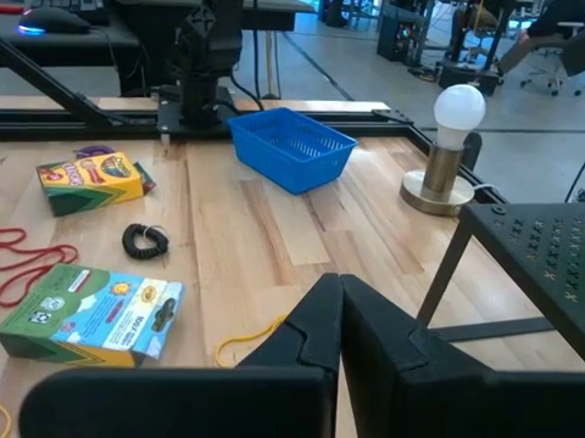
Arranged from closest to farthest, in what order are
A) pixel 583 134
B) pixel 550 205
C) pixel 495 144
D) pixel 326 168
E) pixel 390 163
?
pixel 550 205
pixel 326 168
pixel 390 163
pixel 495 144
pixel 583 134

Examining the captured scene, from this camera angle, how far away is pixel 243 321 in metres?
0.338

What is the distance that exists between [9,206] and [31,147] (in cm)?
14.7

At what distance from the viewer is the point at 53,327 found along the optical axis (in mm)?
285

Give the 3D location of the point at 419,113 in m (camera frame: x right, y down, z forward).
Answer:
(1.041, -0.859, 3.178)

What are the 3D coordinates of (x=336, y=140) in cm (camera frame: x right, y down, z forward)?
(6.3, -11.1, 55.6)

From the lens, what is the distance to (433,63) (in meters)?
4.380

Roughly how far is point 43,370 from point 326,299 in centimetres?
28.8

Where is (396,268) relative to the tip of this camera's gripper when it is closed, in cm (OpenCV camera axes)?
(9.6, 3.3, 30.6)

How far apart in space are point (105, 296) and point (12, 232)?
6.64 inches

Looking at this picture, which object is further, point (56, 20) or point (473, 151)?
point (56, 20)

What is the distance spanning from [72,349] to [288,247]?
8.59 inches

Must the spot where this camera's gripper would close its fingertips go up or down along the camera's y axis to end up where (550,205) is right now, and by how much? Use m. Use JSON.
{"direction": "up", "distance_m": 0.029}

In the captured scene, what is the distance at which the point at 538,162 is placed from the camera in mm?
2791

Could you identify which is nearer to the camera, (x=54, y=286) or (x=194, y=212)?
(x=54, y=286)

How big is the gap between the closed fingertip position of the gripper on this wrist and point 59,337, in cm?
25.3

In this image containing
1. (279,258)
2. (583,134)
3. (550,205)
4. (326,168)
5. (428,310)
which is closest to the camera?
(550,205)

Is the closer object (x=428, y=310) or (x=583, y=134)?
(x=428, y=310)

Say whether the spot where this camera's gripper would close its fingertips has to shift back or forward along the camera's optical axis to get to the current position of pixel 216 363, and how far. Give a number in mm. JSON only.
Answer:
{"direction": "forward", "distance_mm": 194}

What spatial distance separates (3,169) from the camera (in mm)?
497

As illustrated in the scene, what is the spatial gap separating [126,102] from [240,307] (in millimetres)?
508

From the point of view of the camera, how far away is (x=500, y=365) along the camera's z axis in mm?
323

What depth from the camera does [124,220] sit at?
0.438 metres

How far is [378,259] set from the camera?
0.423 meters

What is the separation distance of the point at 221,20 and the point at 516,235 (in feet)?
1.501

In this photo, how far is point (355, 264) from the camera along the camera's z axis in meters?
0.414

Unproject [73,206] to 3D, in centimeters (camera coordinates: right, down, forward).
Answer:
(-23.8, -1.4, 43.7)
